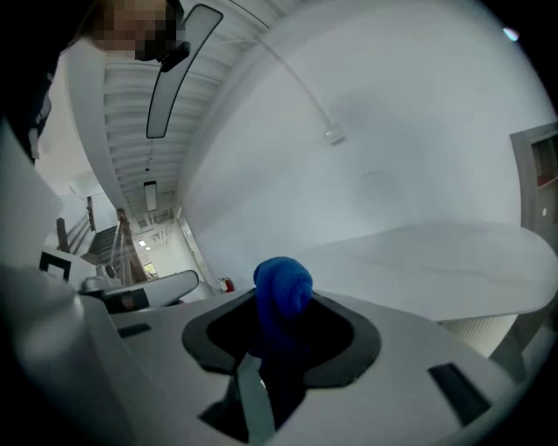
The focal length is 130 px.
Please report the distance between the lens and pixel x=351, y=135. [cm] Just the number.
54.0
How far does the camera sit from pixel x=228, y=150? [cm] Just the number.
108.9
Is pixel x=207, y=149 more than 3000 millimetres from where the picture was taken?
no
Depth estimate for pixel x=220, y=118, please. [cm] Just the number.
104.1
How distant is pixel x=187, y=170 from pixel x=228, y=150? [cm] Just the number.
121.4
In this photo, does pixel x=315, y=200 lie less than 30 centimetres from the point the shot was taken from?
no
